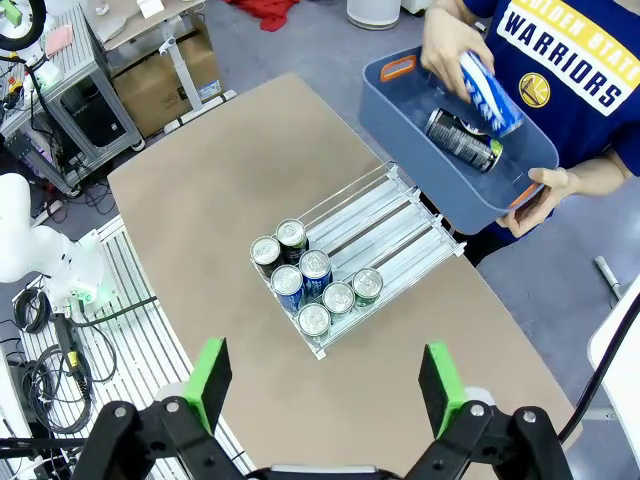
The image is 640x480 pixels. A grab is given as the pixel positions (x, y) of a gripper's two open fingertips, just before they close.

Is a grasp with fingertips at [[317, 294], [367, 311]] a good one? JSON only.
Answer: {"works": true}

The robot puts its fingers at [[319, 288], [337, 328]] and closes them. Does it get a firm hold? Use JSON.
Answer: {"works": true}

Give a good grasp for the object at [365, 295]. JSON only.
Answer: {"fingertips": [[320, 289], [357, 314]]}

